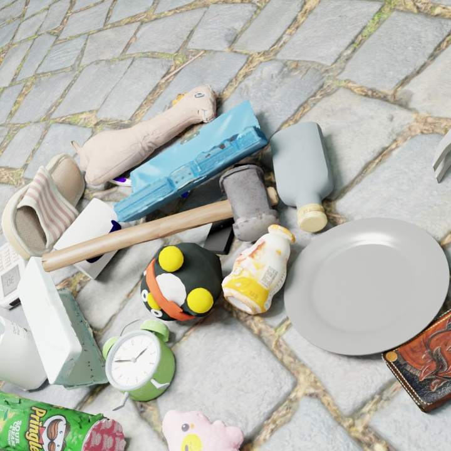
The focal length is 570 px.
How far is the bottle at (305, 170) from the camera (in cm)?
75.3
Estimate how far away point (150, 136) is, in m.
0.959
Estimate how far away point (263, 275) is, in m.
0.663
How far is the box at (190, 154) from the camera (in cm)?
84.7
